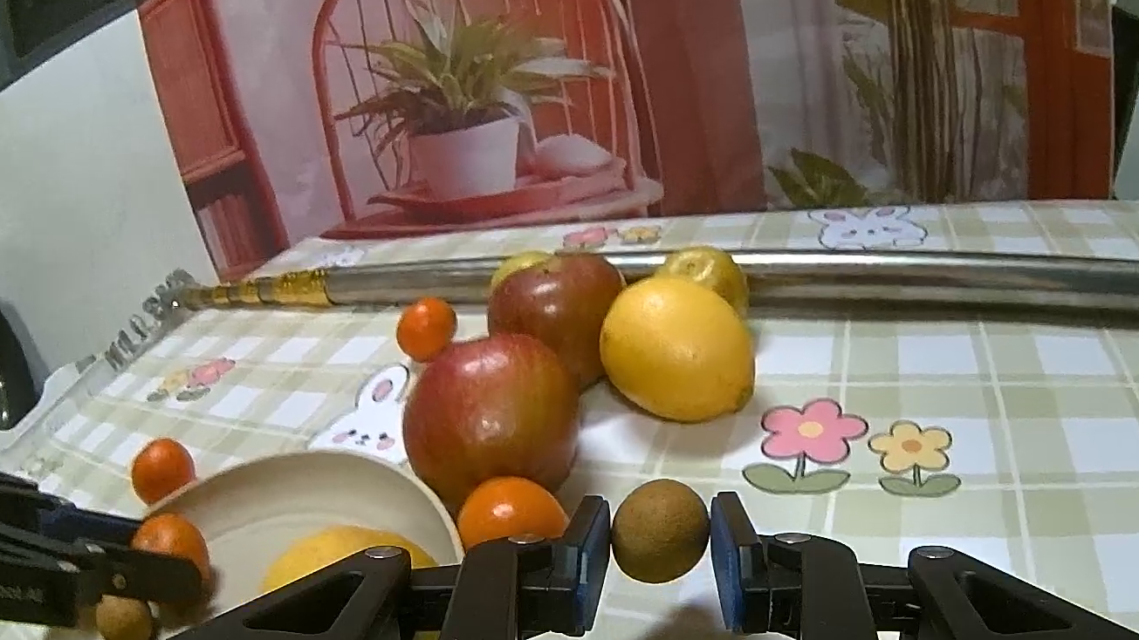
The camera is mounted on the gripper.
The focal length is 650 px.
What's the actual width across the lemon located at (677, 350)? 5.9 cm
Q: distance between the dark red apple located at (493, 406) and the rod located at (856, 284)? 18.5 cm
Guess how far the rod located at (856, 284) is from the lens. 30.7 cm
